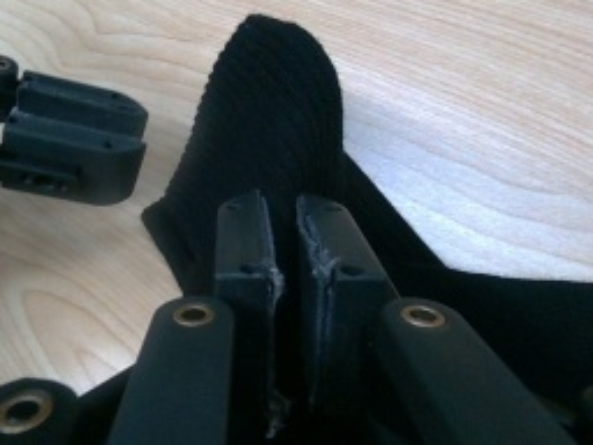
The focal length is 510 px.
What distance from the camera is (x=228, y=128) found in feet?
0.439

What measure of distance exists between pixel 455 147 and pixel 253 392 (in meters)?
0.123

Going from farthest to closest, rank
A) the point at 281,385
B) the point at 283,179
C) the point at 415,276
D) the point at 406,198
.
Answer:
the point at 406,198 > the point at 415,276 > the point at 283,179 > the point at 281,385

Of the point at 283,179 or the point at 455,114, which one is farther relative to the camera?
the point at 455,114

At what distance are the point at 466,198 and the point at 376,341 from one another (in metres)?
0.106

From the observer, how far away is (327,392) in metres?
0.084

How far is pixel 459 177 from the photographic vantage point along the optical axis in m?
0.170

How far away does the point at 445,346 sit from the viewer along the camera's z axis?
68mm

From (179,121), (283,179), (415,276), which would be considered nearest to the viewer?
(283,179)

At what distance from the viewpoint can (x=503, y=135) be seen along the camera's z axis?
0.173 m

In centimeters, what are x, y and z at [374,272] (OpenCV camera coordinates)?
(1.1, 0.7, 7.8)

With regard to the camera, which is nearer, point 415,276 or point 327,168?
point 327,168

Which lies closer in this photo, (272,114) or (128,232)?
(272,114)

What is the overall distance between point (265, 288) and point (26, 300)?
15.1cm

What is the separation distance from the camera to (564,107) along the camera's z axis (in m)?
0.173

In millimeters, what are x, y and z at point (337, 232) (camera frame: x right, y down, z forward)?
(7, 2, 89)

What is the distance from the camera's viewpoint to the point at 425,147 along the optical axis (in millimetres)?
178

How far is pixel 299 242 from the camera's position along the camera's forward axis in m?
0.094

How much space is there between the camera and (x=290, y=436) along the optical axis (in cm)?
8.3

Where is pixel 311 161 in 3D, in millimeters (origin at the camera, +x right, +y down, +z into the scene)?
(3, -14, 112)

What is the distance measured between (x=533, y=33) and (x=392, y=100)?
53 mm
